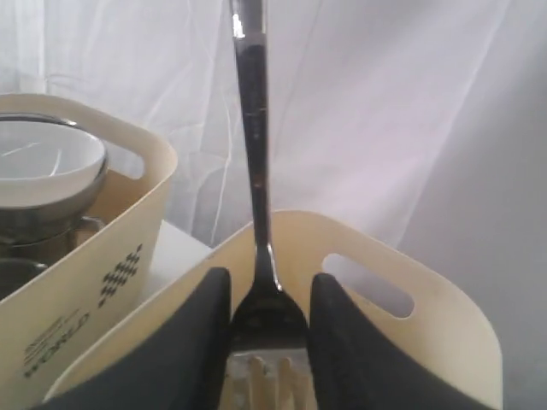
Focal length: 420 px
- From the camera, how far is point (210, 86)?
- 18.6 inches
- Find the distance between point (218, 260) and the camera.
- 10.7 inches
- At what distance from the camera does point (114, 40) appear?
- 20.4 inches
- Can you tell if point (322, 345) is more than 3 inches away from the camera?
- yes
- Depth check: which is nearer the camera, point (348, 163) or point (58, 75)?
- point (348, 163)
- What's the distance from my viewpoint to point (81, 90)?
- 23.0 inches
